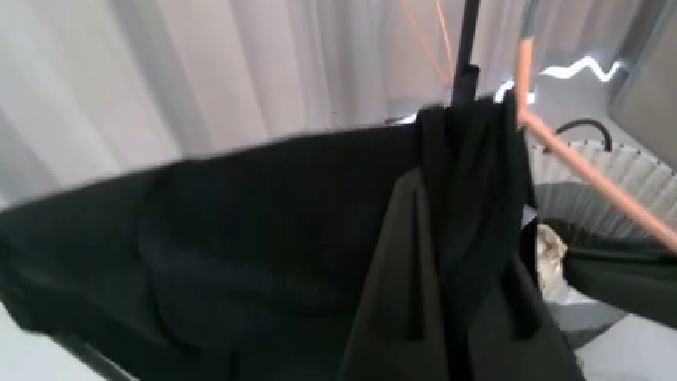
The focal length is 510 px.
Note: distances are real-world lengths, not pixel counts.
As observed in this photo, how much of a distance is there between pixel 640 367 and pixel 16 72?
160.6 cm

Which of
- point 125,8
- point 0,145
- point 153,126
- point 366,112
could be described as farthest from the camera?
point 366,112

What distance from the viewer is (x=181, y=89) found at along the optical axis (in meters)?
1.343

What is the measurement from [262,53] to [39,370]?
969 millimetres

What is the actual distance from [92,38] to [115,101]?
187 millimetres

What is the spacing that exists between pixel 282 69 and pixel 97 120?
0.487 metres

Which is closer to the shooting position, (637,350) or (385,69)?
(637,350)

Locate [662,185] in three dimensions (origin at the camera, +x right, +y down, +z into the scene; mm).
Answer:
(693, -10, 1010)

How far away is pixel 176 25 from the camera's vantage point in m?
1.215

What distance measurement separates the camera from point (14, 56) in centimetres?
113.1

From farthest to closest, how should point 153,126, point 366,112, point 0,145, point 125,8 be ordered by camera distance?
1. point 366,112
2. point 153,126
3. point 0,145
4. point 125,8

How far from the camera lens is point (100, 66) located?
1.219m

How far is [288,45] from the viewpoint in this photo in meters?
1.379

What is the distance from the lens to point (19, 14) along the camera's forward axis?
3.506ft

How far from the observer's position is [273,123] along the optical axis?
5.142ft

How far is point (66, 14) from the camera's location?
1.102 m

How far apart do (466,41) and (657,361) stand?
0.982 meters

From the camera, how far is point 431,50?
156.4 centimetres

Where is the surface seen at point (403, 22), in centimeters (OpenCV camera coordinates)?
(19.2, -48.3, 144.3)

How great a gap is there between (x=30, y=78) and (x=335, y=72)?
0.730 meters

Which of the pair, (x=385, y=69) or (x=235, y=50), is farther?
(x=385, y=69)

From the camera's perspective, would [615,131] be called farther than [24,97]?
Yes

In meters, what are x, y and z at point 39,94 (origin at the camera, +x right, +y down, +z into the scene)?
(-0.674, -0.219, 1.218)
